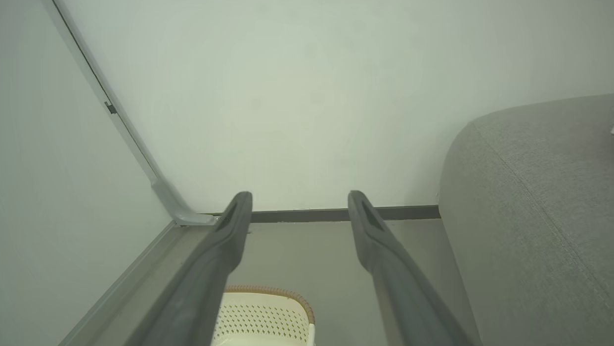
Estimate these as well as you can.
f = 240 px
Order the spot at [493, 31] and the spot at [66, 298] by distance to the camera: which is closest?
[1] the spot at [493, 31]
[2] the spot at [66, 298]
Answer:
1
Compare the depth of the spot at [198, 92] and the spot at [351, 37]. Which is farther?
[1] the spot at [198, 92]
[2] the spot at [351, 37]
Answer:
1
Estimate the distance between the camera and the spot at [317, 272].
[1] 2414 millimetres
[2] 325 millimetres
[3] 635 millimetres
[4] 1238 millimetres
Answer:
3
